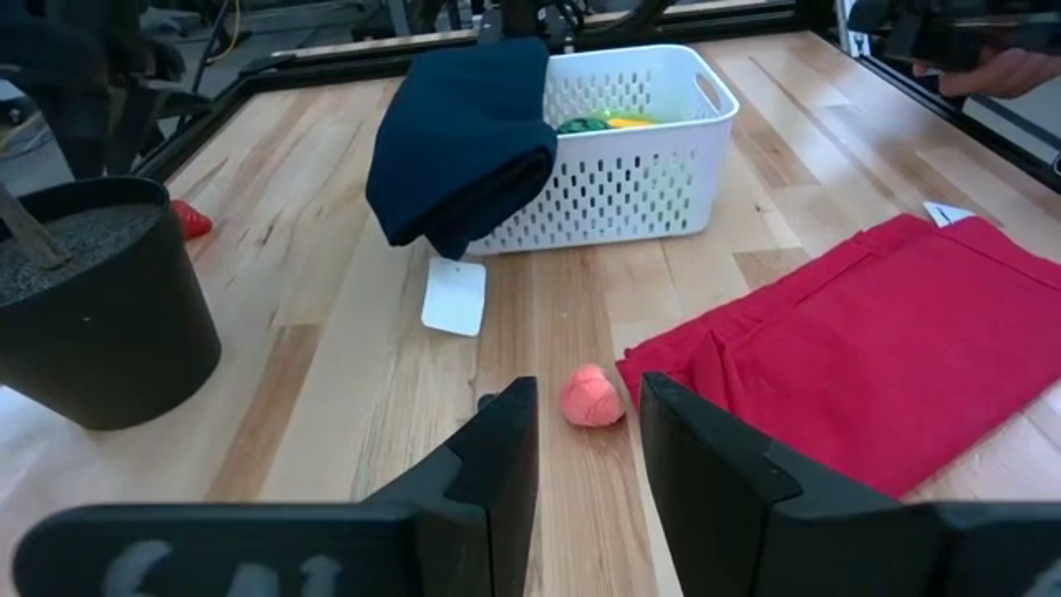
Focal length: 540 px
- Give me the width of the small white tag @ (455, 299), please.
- 34 mm
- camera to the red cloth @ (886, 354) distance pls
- 265 mm
